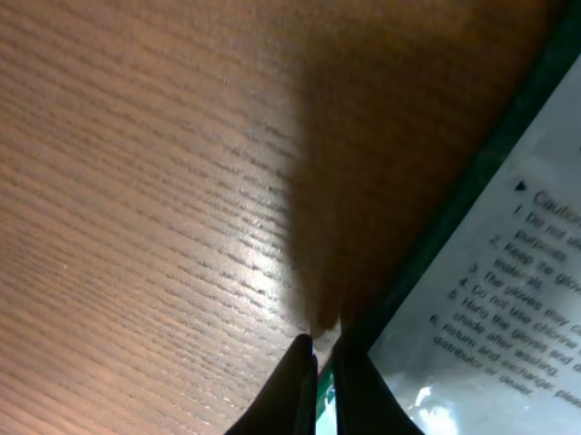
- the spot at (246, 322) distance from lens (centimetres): 11
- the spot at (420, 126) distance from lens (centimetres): 8
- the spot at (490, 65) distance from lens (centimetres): 7
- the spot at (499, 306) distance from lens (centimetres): 8
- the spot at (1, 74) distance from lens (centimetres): 10
